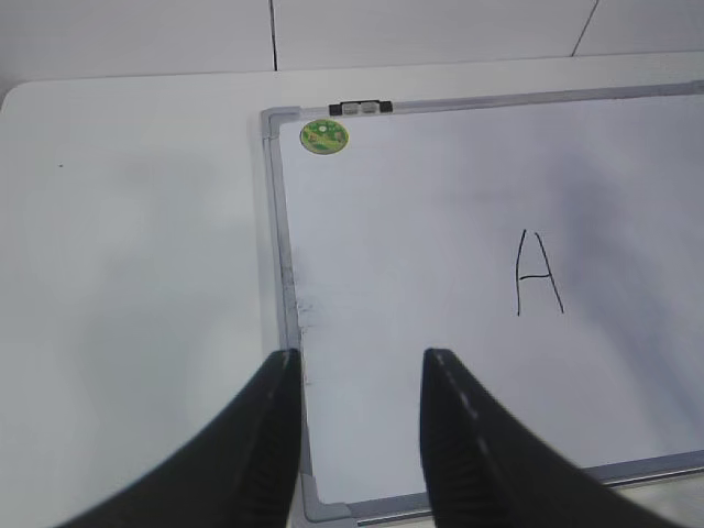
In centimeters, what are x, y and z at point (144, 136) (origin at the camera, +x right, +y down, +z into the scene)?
(-23.7, -12.6, 62.2)

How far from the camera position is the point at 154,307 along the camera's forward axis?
0.504 metres

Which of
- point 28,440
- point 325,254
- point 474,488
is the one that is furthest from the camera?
point 325,254

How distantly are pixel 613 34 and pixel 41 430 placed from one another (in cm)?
77.8

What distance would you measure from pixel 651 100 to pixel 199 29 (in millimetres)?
562

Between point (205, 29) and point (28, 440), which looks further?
point (205, 29)

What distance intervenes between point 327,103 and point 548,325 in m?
0.364

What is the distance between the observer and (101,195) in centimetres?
57.4

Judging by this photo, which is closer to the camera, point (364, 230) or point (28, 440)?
point (28, 440)

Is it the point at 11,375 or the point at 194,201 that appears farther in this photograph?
the point at 194,201

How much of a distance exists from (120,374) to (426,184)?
356 millimetres

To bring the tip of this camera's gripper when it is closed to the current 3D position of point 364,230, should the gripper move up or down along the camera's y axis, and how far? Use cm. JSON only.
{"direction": "up", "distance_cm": 5.2}

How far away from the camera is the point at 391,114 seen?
0.652 metres

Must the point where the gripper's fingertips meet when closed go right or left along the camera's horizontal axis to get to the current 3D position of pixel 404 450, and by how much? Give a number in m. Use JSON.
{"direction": "right", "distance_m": 0.039}

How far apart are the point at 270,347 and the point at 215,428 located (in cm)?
41.0

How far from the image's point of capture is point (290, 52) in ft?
2.218

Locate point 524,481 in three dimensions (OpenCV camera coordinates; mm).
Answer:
(22, 30, 71)

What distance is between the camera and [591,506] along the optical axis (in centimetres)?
6.5

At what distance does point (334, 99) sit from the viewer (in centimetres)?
67.1

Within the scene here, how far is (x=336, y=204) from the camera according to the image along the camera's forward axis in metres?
0.574

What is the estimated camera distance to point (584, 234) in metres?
0.566

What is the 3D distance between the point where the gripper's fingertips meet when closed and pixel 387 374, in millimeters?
362

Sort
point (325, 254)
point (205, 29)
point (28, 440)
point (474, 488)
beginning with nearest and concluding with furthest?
point (474, 488), point (28, 440), point (325, 254), point (205, 29)

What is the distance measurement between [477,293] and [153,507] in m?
0.481

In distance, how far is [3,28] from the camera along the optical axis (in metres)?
0.605

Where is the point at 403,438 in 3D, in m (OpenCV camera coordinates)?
(0.042, 0.156, 0.443)

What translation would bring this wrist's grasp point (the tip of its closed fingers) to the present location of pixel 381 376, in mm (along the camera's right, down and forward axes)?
(23, 78, 351)
